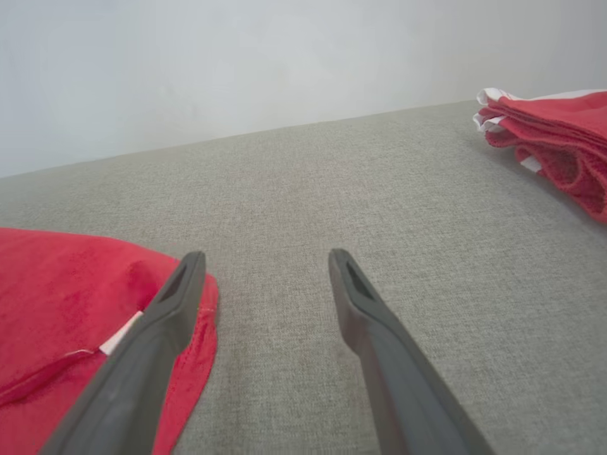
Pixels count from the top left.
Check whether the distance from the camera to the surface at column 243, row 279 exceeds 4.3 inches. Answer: Yes.
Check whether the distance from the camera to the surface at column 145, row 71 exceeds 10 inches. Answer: Yes.
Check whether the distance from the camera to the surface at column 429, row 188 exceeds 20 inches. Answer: No.
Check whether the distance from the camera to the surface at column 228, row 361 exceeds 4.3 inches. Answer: Yes.
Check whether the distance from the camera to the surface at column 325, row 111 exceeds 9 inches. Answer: Yes.
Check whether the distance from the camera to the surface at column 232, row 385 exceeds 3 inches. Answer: Yes.
